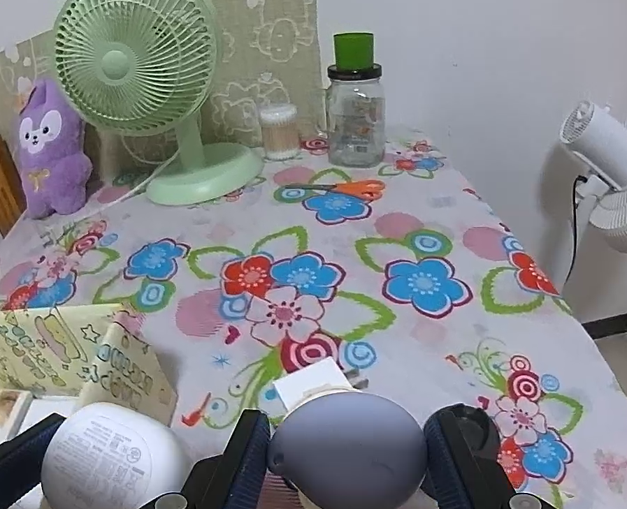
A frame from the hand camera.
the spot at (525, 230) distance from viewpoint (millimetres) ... 866
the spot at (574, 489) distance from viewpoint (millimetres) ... 207
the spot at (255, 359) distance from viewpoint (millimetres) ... 327
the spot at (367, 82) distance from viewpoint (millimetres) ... 527
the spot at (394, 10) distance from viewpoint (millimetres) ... 596
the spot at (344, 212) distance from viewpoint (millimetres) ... 494
